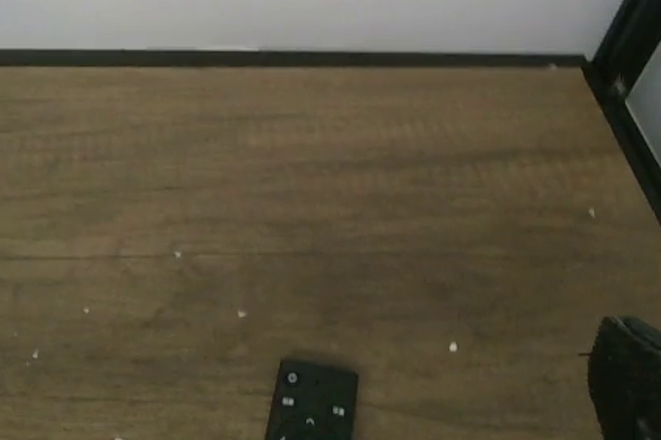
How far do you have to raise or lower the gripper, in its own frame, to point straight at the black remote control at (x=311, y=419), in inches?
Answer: The gripper should go 6.7 inches down.
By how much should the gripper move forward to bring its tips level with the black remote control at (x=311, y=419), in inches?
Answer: 5.1 inches more.
